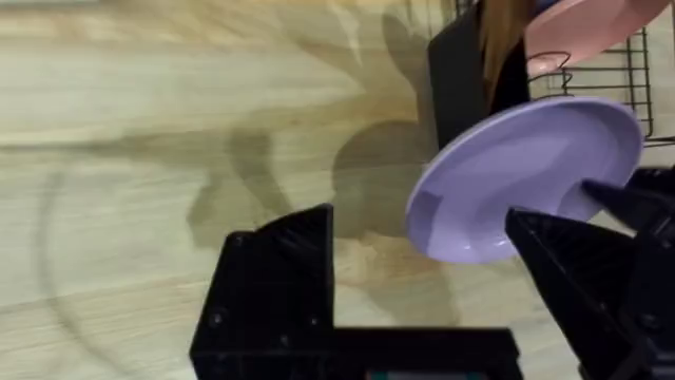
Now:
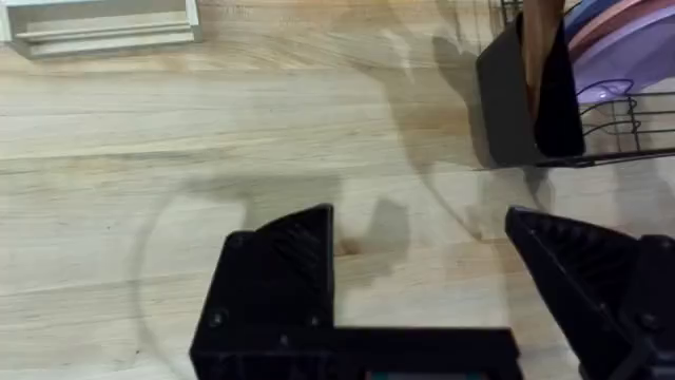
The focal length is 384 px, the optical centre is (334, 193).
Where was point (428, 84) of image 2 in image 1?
[378, 68]
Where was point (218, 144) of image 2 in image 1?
[134, 132]
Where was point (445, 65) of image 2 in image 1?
[395, 49]
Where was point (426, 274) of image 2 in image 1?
[374, 273]
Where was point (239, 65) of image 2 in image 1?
[158, 36]
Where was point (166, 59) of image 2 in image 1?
[57, 22]
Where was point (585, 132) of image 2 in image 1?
hidden
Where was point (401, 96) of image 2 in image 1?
[349, 80]
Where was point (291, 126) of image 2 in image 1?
[225, 112]
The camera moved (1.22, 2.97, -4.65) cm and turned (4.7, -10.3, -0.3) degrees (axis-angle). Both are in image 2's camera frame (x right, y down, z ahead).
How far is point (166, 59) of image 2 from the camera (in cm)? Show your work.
In image 1: (57, 22)
Lens distortion: small
Without the rotation = (57, 22) rotated by (-4.7, 10.3, 0.3) degrees = (158, 72)
Disparity in y = 72 − 59 = 13 px
Pixels from centre = 72 − 193 = -121 px
Depth = (focal length × move down − pixels from centre × move ahead) ÷ disparity = (384 × 2.97 − (-121) × (-4.65)) ÷ 13 = (1140.48 − 562.65) ÷ 13 = 577.83 ÷ 13 = 44.4 cm
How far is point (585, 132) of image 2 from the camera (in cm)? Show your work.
In image 1: hidden, so can't triangulate
Depth by eye ≈ 53.8 cm
